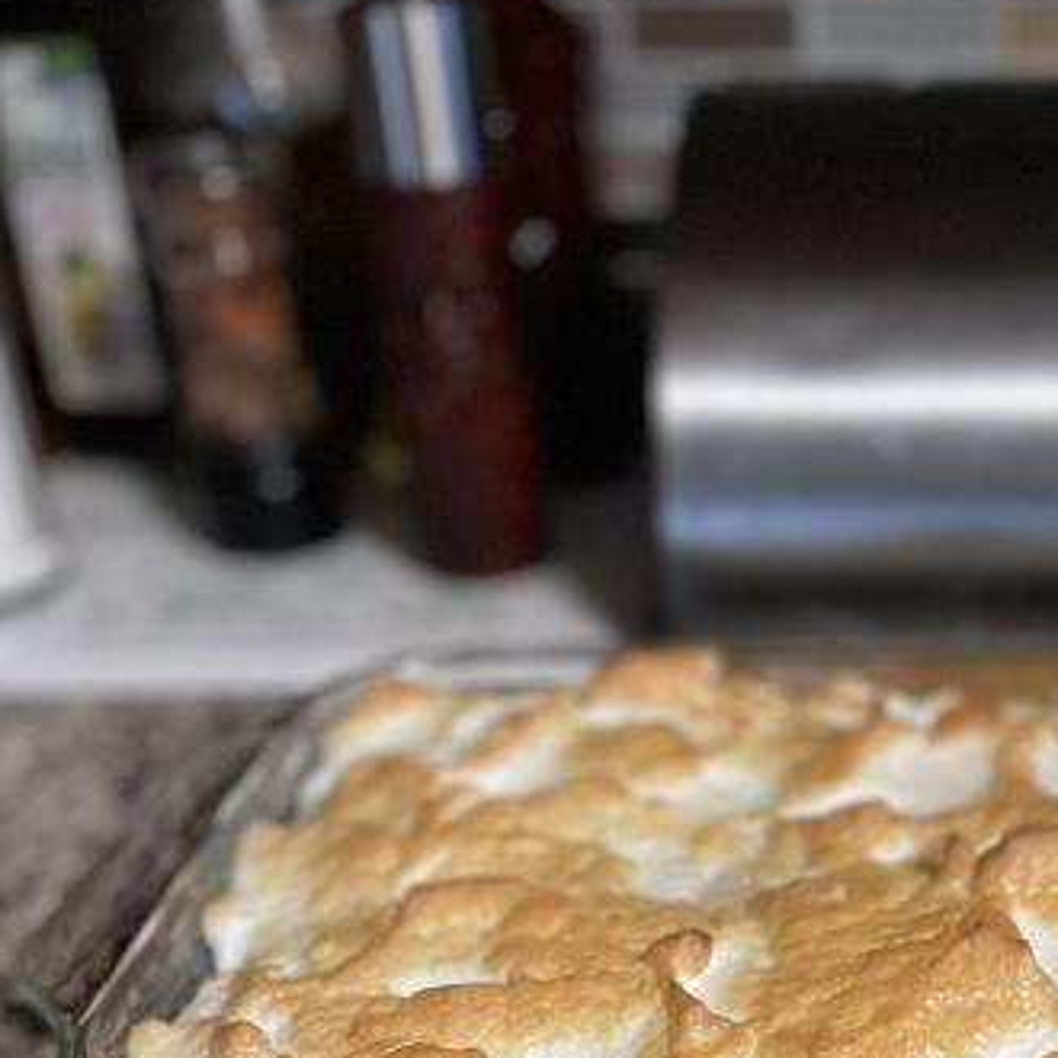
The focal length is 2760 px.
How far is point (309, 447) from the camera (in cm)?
89.1
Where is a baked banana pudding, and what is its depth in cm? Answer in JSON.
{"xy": [976, 989], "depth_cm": 59.3}
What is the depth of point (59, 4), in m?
0.89
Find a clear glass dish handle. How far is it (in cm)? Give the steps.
Location: (126, 883)
Edges: (33, 1011), (245, 726)
Span in pixels = sqrt((245 - 33)^2 + (1011 - 726)^2) = 355 px
Actual span ≈ 8.3 cm
Distance = focal length * actual span / span in pixels = 2760 * 8.3 / 355 = 64.5 cm
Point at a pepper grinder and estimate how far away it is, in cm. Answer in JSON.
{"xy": [444, 267], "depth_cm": 81.6}
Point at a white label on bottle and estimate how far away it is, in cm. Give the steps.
Location: (72, 226)
Edges: (30, 36), (117, 411)
Span in pixels = sqrt((117 - 30)^2 + (411 - 36)^2) = 385 px
Actual span ≈ 12.7 cm
Distance = focal length * actual span / span in pixels = 2760 * 12.7 / 385 = 91.0 cm
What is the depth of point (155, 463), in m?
0.97
